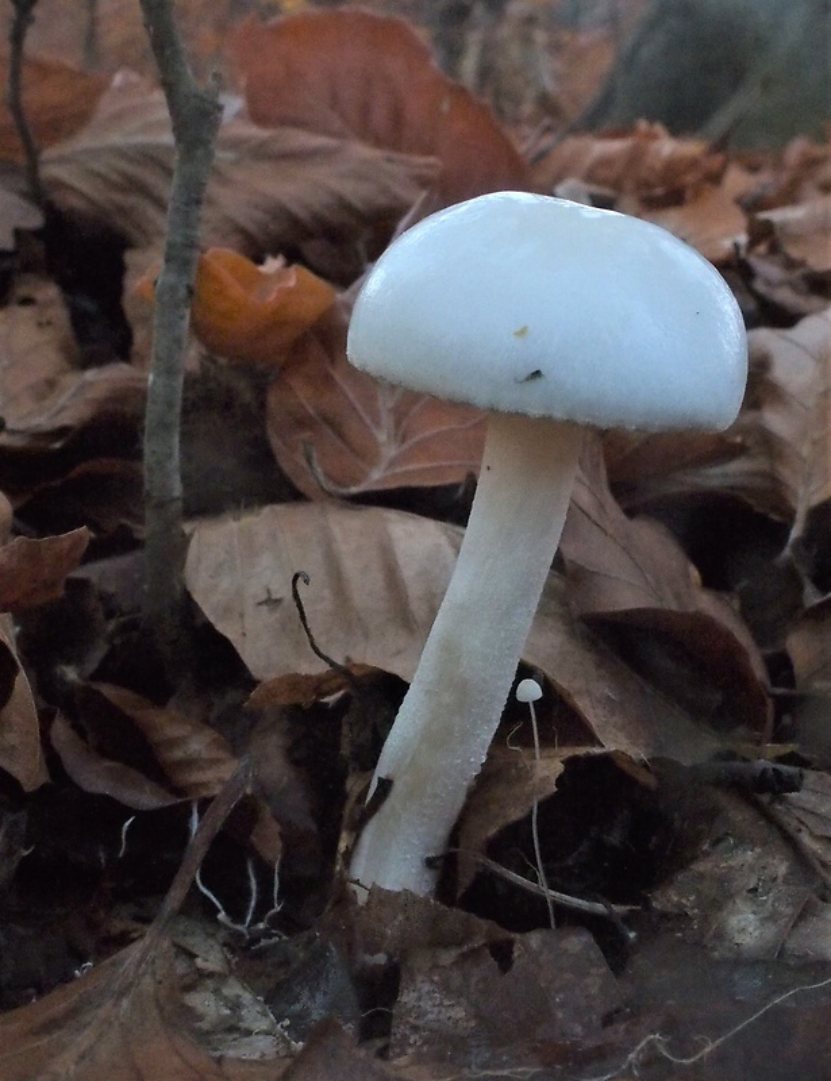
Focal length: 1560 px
How far is the dried brown leaf at (x=239, y=185) from me, looking through this camera? No need to be exact. 27 cm.
How much is the distance from the mushroom base at (x=472, y=649) to the curled dry leaf at (x=400, y=612)? No need to be exact. 2 cm.
please estimate depth for the white mushroom at (x=537, y=381)
No need to be exact. 16 cm.
Work out how far the curled dry leaf at (x=400, y=612) is from the camera's viewpoint. No need to be exact. 20 cm.
What's the distance from my viewpoint to the mushroom base at (x=472, y=649)? No need to be exact. 19 cm.
Work out which of pixel (x=14, y=277) and pixel (x=706, y=795) is closer to the camera. Pixel (x=706, y=795).
Find the distance between pixel (x=618, y=623) and the camera. No need to be exact. 20 cm.
